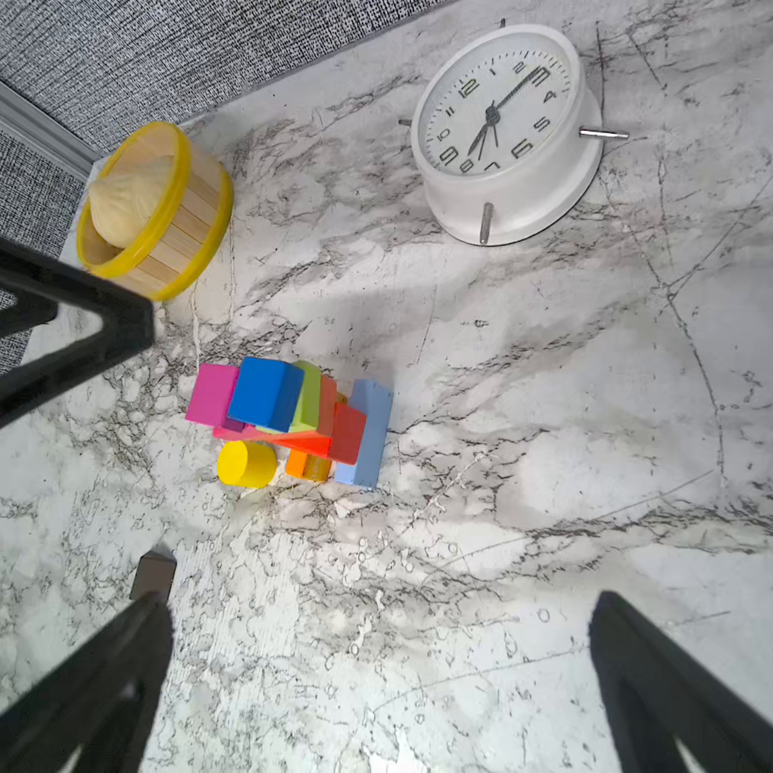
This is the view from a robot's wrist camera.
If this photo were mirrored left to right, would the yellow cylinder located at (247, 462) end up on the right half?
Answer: yes
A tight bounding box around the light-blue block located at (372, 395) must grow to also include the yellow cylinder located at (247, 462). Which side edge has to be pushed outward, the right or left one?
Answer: left
